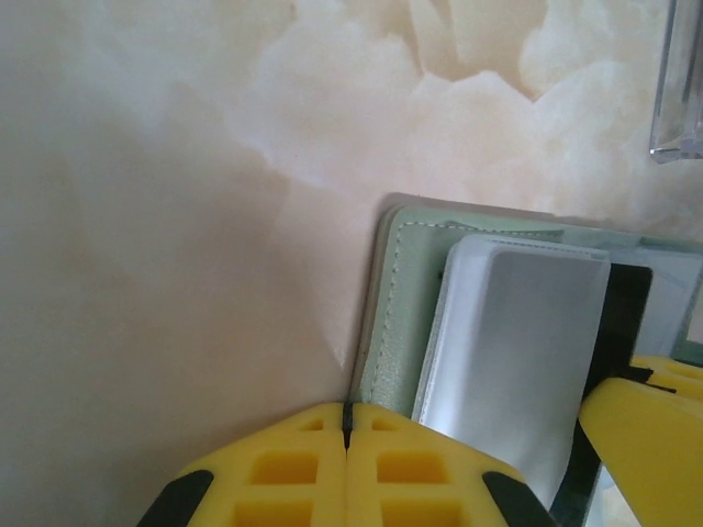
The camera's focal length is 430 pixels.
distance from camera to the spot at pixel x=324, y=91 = 71 mm.
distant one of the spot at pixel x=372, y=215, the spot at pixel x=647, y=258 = The spot at pixel x=647, y=258.
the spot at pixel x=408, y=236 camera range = 87 mm.
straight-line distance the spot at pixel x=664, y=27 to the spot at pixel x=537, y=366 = 99 mm.
